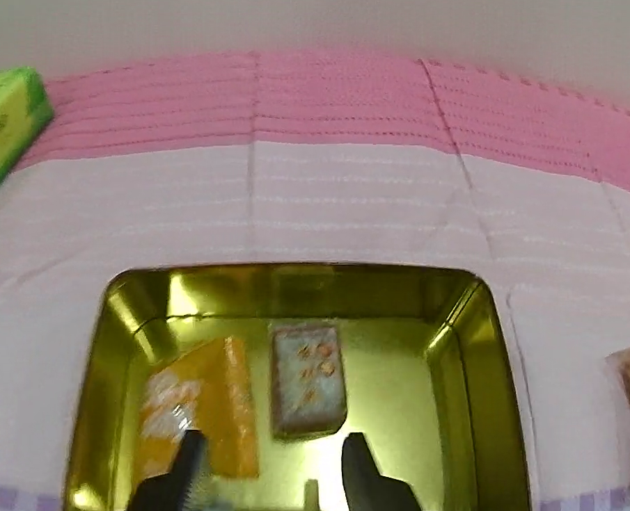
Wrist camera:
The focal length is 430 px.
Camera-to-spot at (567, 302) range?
Approx. 24.2 cm.
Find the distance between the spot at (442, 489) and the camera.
Approx. 17.3 cm.
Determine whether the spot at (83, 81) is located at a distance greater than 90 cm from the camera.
No.
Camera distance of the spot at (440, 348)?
Approx. 21.7 cm.
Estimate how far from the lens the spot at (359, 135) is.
Approx. 31.9 cm.
